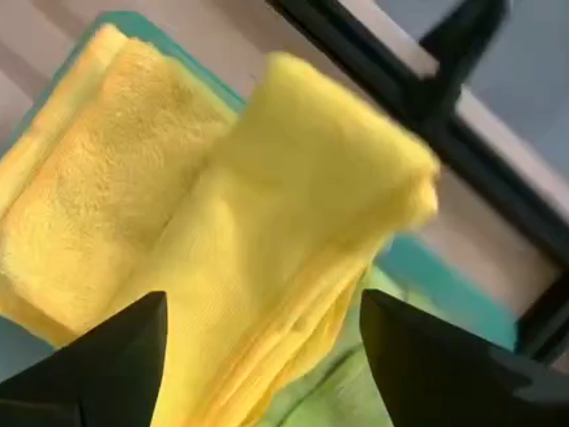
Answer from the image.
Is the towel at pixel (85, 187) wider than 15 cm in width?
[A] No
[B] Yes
[A] No
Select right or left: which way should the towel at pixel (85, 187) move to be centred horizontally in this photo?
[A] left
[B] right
[B] right
